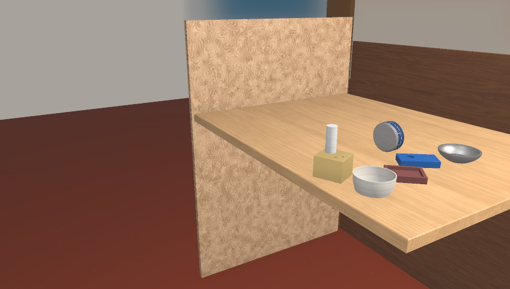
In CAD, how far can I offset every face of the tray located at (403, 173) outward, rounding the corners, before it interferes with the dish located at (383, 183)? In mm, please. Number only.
18
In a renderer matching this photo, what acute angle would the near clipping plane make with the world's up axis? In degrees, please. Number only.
19
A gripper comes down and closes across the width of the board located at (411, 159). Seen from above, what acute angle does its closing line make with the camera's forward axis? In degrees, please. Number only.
6
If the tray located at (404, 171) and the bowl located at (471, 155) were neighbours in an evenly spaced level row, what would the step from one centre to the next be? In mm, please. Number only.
215
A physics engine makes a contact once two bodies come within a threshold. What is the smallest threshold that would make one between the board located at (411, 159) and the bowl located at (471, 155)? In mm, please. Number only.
16
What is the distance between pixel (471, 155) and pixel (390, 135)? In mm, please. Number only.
215
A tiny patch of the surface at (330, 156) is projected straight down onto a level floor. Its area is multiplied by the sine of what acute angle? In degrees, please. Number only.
87
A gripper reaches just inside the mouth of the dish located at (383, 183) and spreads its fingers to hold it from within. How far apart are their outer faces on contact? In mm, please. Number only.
91
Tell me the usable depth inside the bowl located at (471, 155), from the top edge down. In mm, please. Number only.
22
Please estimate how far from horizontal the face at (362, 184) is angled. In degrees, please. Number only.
84
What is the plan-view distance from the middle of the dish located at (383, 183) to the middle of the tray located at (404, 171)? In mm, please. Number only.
118
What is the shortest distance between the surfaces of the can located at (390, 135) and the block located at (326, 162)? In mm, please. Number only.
198
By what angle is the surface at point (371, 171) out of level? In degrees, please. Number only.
83
